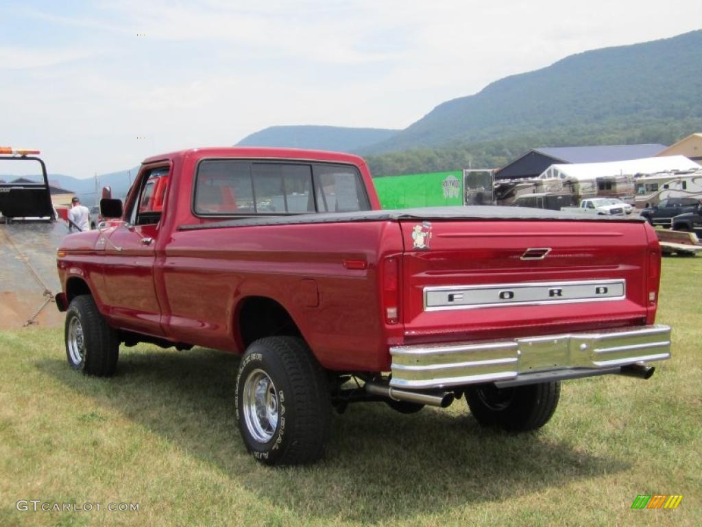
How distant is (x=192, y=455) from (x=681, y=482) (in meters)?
2.83

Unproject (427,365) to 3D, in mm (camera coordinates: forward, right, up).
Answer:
(3645, 355, -473)

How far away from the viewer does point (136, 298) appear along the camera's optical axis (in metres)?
6.18

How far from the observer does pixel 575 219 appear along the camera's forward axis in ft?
14.4

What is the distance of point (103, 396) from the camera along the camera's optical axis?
6332 millimetres

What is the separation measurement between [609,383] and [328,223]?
343 cm

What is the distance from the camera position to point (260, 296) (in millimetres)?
4613

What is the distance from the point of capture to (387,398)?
437 centimetres

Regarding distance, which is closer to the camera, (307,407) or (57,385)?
(307,407)

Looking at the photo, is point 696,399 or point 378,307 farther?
point 696,399

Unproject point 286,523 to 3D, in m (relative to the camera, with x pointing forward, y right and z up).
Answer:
(3.76, -0.31, -1.24)

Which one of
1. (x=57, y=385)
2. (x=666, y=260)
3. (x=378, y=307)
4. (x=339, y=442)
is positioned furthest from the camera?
(x=666, y=260)

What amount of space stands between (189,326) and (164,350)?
11.0 ft

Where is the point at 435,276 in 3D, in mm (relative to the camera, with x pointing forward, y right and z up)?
(3854, 416, -66)

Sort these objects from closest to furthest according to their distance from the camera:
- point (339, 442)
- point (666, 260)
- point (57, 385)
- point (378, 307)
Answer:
point (378, 307) < point (339, 442) < point (57, 385) < point (666, 260)

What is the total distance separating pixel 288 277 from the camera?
4324 mm

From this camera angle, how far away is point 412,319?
3791mm

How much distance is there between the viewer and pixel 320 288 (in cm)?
409

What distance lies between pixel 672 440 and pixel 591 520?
1.51m

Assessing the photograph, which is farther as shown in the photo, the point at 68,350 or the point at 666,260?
the point at 666,260

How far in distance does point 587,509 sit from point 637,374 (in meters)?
0.94

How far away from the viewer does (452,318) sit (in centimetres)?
391

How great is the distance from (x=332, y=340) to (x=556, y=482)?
58.5 inches
